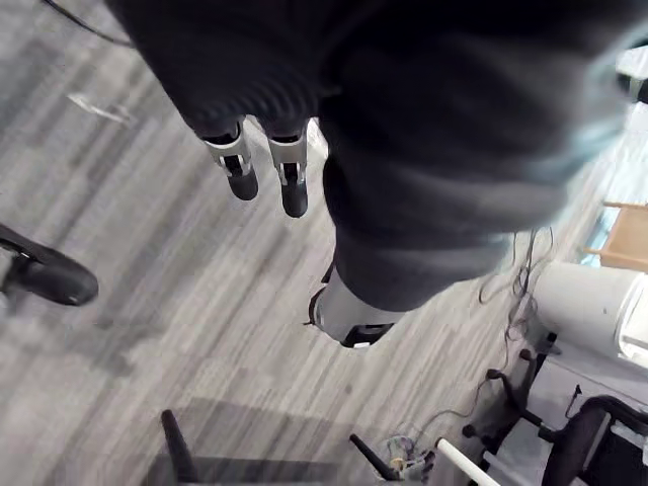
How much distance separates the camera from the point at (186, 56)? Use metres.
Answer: 0.072 m
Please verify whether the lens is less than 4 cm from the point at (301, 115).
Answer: Nope
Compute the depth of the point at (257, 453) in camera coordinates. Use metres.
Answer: 0.894 m
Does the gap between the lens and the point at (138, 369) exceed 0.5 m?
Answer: Yep
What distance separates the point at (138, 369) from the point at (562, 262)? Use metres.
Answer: 1.649 m
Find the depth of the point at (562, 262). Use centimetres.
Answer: 138.5 cm
